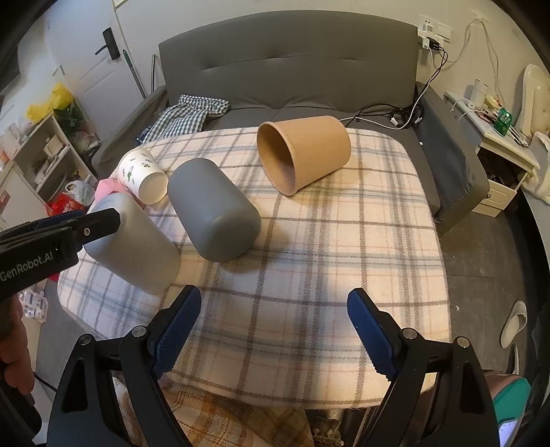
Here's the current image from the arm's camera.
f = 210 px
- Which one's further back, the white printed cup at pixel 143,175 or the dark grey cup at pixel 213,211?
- The white printed cup
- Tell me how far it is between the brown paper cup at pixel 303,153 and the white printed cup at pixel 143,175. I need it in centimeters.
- About 21 cm
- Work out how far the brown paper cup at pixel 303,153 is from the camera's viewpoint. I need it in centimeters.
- About 20 cm
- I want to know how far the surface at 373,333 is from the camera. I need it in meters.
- About 0.07 m
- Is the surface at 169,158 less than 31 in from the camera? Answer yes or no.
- Yes
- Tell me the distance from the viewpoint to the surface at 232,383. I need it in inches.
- About 6 in
